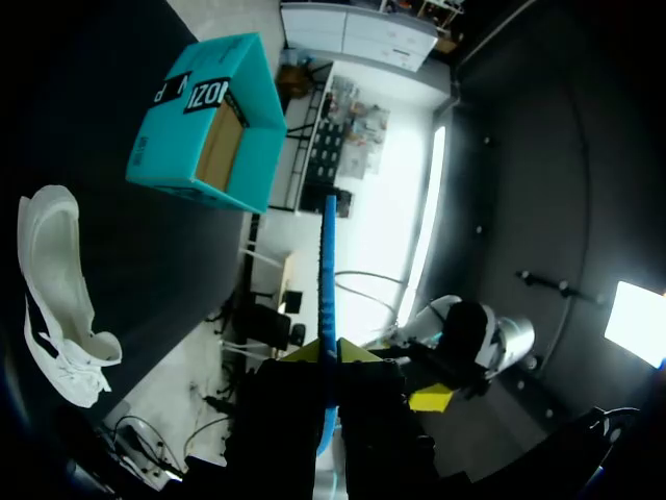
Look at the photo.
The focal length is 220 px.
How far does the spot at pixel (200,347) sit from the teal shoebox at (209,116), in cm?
241.3 cm.
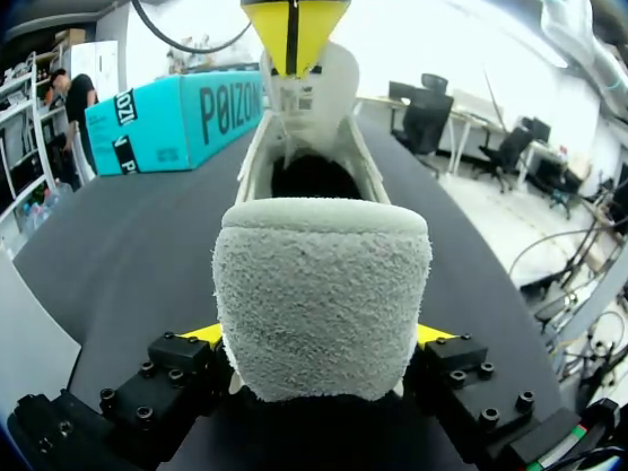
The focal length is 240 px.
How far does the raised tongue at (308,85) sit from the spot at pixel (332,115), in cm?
2.1 cm.
